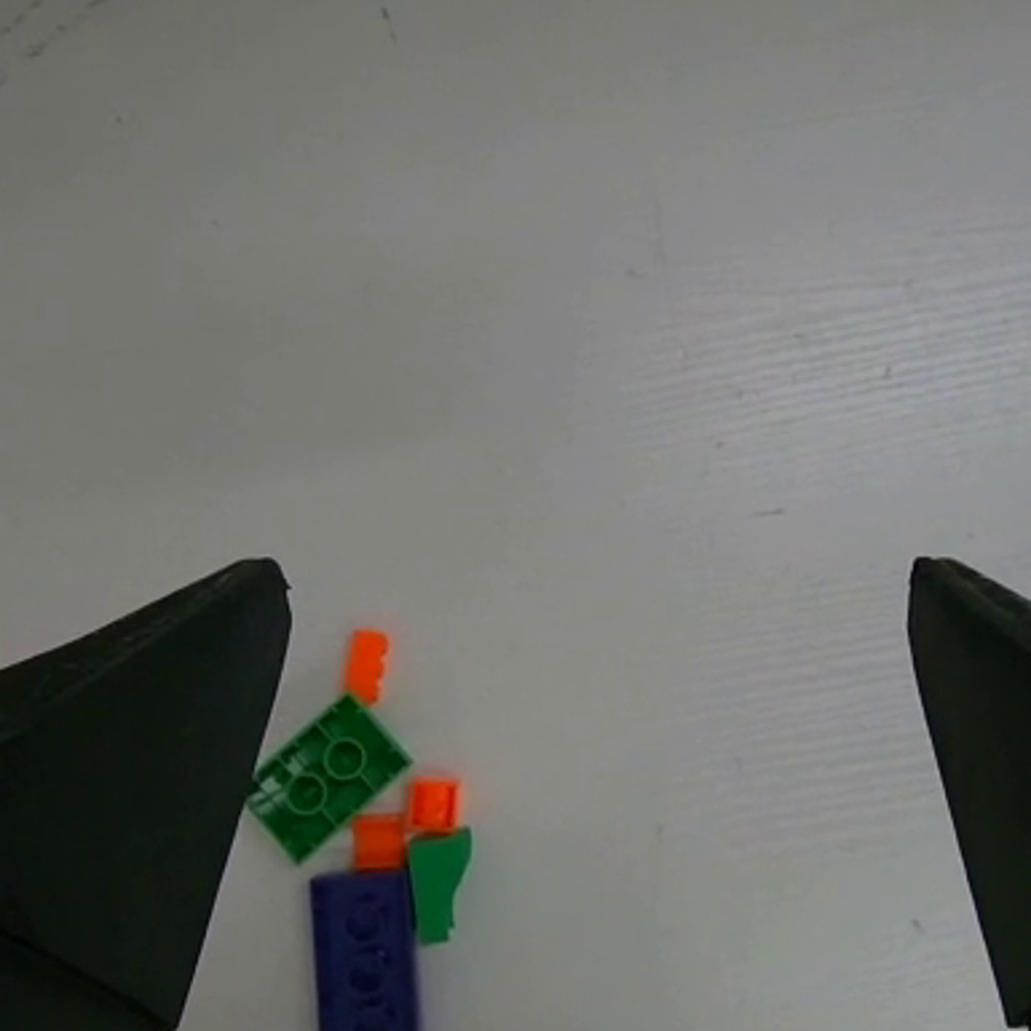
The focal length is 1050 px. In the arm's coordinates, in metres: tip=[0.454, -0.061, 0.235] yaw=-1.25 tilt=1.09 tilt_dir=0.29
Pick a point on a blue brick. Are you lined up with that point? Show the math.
Blue brick: at (365, 911)
Going straight down, the gripper lands at: (587, 634)
Error right in the image ≈ -0.072 m
Error up in the image ≈ -0.089 m
Image right, in the arm's axes = (cos(yaw), sin(yaw)) = (cos(-1.25), sin(-1.25)) = (0.315, -0.949)
Image up, in the arm's axes = (-sin(yaw), cos(yaw)) = (0.949, 0.315)
Move = error right * image right + error up * image up = -0.072 * (0.315, -0.949) + (-0.089) * (0.949, 0.315) = (-0.107, 0.040) m
Goal = tip + move = (0.454, -0.061) + (-0.107, 0.040) = (0.347, -0.021) m
Distance to move = sqrt((-0.107)^2 + 0.040^2) = 0.114 m
Lined up (within 0.02 m)? 0.114 >= 0.02, so no
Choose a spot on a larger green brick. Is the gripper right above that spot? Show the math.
Larger green brick: at (341, 759)
Going straight down, the gripper lands at: (587, 634)
Error right in the image ≈ -0.080 m
Error up in the image ≈ -0.040 m
Image right, in the arm's axes = (cos(yaw), sin(yaw)) = (cos(-1.25), sin(-1.25)) = (0.315, -0.949)
Image up, in the arm's axes = (-sin(yaw), cos(yaw)) = (0.949, 0.315)
Move = error right * image right + error up * image up = -0.080 * (0.315, -0.949) + (-0.040) * (0.949, 0.315) = (-0.063, 0.063) m
Goal = tip + move = (0.454, -0.061) + (-0.063, 0.063) = (0.391, 0.002) m
Distance to move = sqrt((-0.063)^2 + 0.063^2) = 0.089 m
Lined up (within 0.02 m)? 0.089 >= 0.02, so no
